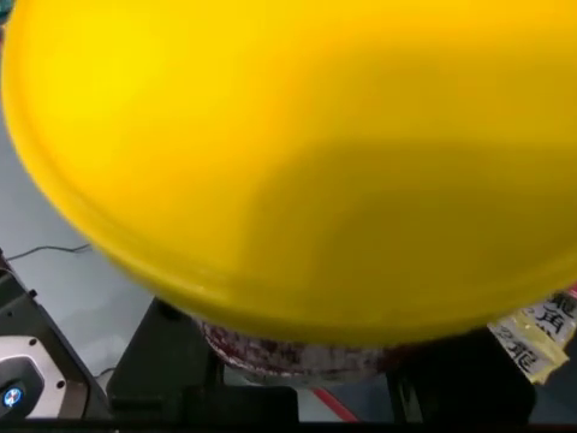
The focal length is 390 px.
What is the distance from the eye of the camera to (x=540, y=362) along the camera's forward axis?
2.032 ft

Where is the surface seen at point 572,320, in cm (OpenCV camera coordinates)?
(45.1, 16.6, 65.7)

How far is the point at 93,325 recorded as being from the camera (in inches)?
46.91

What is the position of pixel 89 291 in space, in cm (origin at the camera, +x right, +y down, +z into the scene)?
(-65.2, 24.7, 125.5)

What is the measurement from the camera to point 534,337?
64.0 centimetres

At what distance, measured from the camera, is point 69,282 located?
1.27 meters

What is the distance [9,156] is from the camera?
5.110 feet

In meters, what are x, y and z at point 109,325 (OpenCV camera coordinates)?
(-0.555, 0.339, 1.194)

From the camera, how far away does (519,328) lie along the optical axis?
2.123 ft

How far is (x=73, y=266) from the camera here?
1305mm

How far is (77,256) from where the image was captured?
4.346 feet

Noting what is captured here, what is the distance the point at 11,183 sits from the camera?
149.5cm
